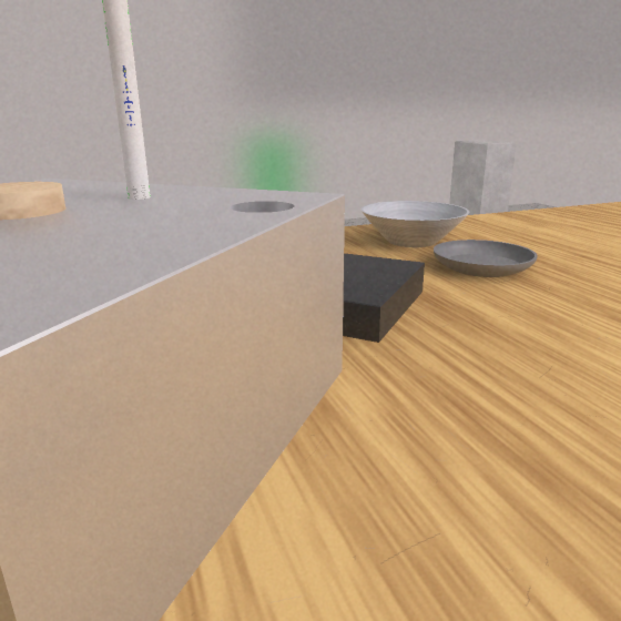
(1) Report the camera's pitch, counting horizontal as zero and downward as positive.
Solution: Approximately 21 degrees.
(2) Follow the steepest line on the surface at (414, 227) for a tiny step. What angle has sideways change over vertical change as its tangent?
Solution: Approximately 40 degrees.
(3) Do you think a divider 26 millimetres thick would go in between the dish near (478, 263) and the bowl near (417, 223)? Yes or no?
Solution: No.
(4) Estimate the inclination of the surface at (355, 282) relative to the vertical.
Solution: Approximately 90 degrees.
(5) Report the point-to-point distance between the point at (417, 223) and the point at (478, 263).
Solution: Approximately 54 millimetres.
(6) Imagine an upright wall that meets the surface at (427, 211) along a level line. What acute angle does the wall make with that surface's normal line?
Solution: Approximately 50 degrees.
